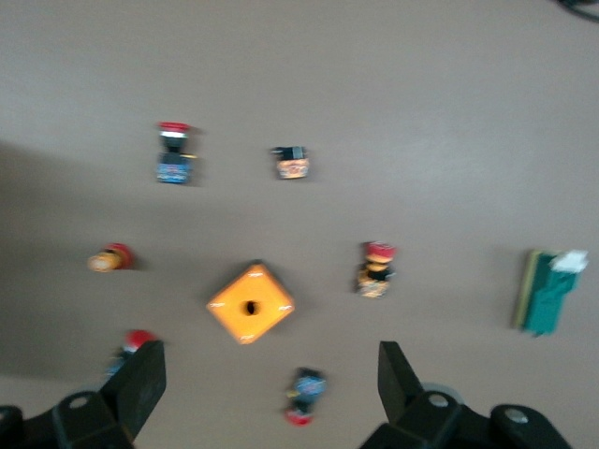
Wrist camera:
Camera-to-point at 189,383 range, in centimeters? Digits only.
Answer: 54.9
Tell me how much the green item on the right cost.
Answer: Can't tell from the photo.
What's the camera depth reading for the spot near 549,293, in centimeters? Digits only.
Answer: 50.9
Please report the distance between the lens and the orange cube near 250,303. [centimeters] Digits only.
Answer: 47.9
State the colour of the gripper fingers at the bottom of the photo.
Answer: Black
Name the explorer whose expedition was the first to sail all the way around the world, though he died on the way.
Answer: Ferdinand Magellan led the expedition that first circled the globe.
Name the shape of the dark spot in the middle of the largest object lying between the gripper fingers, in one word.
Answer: Round
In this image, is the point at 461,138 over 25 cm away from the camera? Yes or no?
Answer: yes
